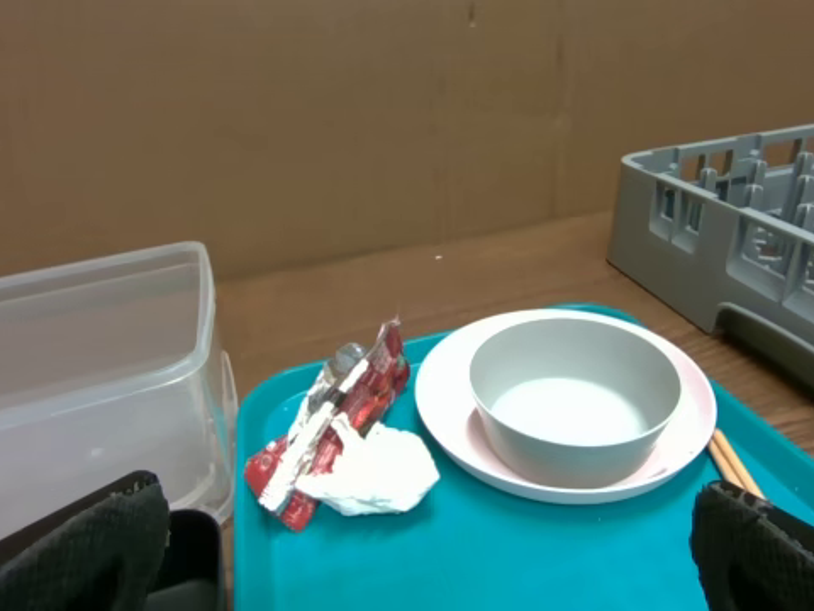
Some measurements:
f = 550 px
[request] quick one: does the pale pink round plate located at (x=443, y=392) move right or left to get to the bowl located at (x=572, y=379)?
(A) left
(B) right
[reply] (B)
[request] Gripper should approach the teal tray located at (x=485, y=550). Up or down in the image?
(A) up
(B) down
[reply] (B)
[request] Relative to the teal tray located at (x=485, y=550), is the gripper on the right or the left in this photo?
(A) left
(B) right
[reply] (A)
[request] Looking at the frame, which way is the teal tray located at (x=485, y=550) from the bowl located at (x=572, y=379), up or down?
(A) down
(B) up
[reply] (A)
